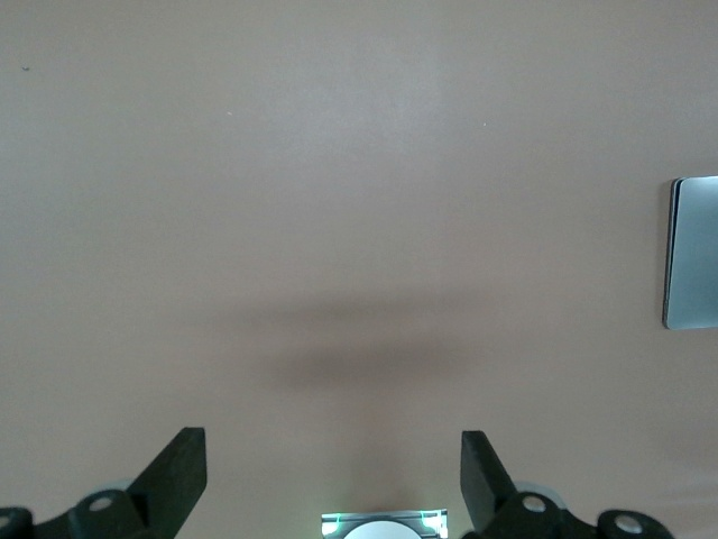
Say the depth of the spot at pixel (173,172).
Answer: Looks like 56.8 centimetres.
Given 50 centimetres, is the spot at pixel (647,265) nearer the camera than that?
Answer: no
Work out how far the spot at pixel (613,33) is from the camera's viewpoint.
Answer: 54.0 centimetres, roughly.
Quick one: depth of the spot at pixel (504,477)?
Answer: It's about 11.8 centimetres away.
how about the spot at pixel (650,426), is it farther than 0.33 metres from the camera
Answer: yes
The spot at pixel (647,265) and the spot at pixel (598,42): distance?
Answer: 30.2 centimetres
